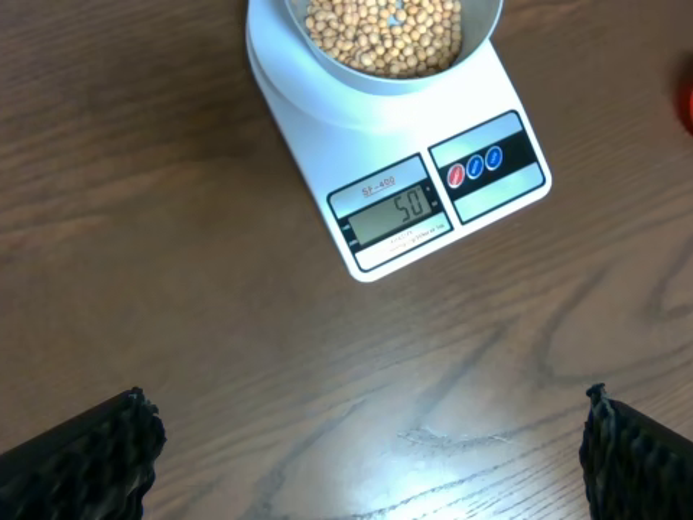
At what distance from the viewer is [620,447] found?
8.5 cm

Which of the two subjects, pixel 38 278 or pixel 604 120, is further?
pixel 604 120

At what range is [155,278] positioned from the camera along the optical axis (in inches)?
12.19

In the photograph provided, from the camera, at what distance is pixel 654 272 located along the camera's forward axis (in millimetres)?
326

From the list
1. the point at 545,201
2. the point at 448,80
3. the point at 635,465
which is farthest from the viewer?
the point at 545,201

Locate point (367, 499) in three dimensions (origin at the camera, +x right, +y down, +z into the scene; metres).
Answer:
(0.014, 0.156, 0.306)

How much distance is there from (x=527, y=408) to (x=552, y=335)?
53mm

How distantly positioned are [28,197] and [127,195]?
6.1cm

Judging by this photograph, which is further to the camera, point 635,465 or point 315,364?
point 315,364

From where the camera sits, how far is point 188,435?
0.304 m

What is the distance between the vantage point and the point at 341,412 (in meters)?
0.309

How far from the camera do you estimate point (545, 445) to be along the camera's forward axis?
1.028ft

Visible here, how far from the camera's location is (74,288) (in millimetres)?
307

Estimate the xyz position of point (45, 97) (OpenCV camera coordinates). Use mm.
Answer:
(-194, -105, 314)

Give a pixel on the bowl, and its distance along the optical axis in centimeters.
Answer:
[373, 83], 24.8 centimeters

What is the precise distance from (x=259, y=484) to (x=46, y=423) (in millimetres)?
136

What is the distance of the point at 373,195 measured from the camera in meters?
0.299

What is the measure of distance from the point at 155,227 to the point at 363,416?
183 mm
